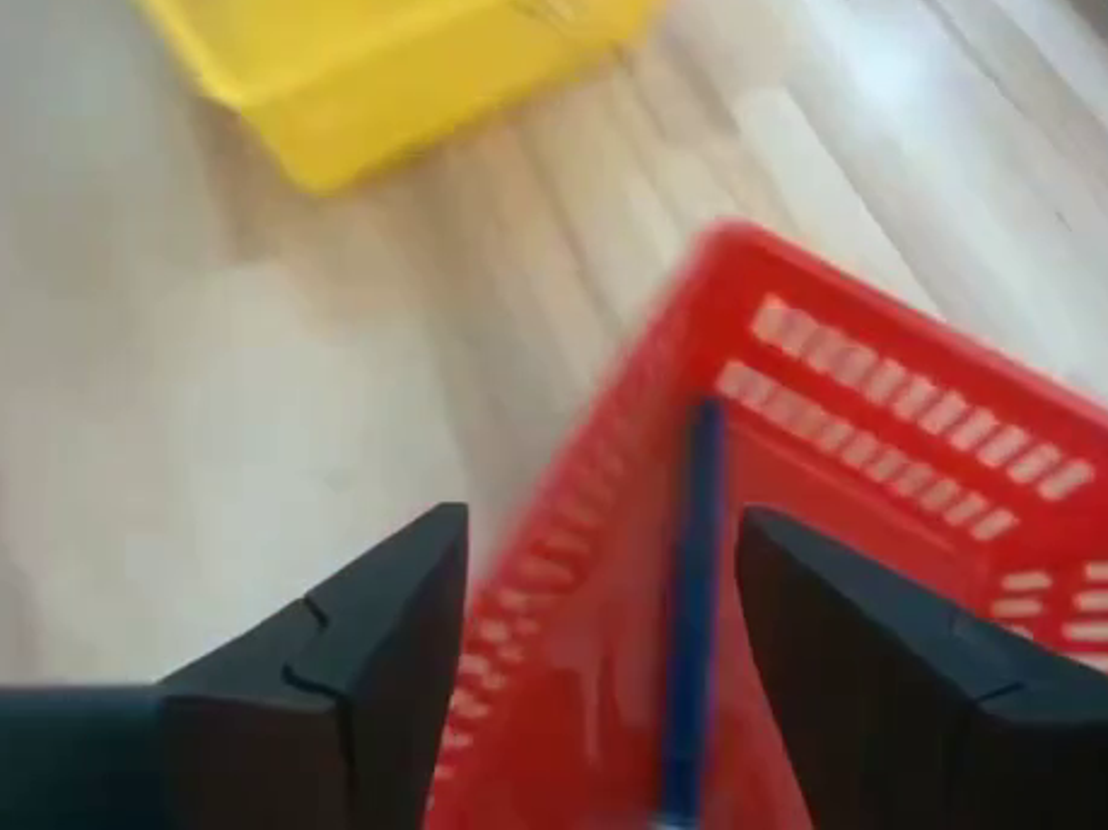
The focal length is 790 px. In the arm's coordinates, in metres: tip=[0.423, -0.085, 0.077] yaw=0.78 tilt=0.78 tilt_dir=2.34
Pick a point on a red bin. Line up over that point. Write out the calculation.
Red bin: pixel (935, 466)
Going straight down, the gripper lands at: (581, 623)
Offset right in the picture ≈ 0.083 m
Offset up in the picture ≈ 0.034 m
Picture right, in the arm's axes = (cos(yaw), sin(yaw)) = (cos(0.78), sin(0.78)) = (0.711, 0.703)
Picture up, in the arm's axes = (-sin(yaw), cos(yaw)) = (-0.703, 0.711)
Move = offset right * picture right + offset up * picture up = 0.083 * (0.711, 0.703) + 0.034 * (-0.703, 0.711) = (0.035, 0.083) m
Goal = tip + move = (0.423, -0.085) + (0.035, 0.083) = (0.458, -0.002) m
Distance to move = sqrt(0.035^2 + 0.083^2) = 0.090 m
Lined up to begin with (within 0.02 m)? 0.090 >= 0.02, so no
